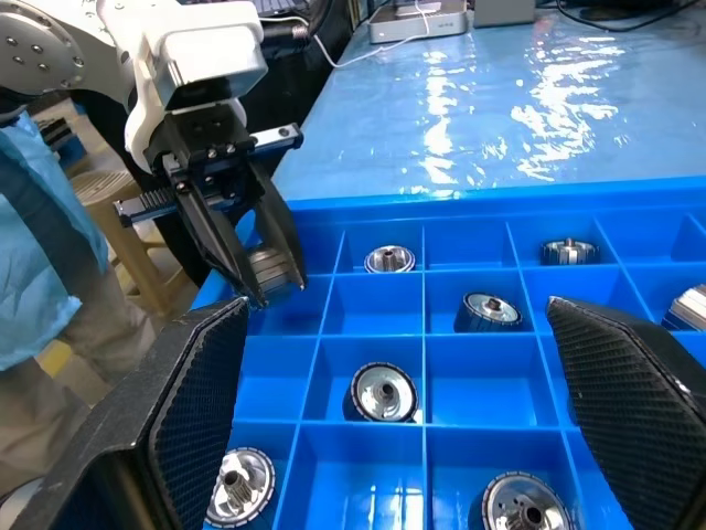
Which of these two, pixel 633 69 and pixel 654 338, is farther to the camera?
pixel 633 69

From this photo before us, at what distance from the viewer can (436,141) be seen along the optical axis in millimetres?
494

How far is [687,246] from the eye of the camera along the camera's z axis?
258mm

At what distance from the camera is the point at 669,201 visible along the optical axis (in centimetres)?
25.7

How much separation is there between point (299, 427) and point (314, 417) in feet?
0.07

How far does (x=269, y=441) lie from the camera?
0.20 metres

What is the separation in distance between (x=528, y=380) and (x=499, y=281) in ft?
0.19

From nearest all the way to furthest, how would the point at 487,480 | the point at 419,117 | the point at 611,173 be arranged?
the point at 487,480 → the point at 611,173 → the point at 419,117

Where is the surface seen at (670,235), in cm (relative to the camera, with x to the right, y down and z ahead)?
(19.9, -1.9, 26.6)

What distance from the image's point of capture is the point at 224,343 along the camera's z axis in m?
0.09

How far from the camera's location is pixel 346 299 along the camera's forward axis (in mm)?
270

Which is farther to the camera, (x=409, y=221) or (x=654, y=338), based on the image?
(x=409, y=221)

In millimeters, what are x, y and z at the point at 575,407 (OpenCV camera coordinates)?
(48, 30, 92)

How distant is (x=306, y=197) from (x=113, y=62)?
0.21 m

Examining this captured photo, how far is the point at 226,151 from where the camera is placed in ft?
0.71

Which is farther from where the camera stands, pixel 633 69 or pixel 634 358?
pixel 633 69

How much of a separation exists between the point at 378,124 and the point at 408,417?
0.44m

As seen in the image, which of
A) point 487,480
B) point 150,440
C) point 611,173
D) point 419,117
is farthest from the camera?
point 419,117

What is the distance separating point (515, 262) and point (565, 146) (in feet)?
0.83

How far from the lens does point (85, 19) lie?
0.24 meters

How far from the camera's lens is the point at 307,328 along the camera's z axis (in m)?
0.27

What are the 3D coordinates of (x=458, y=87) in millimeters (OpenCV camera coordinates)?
(160, -261, 630)

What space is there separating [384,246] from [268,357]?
0.11m
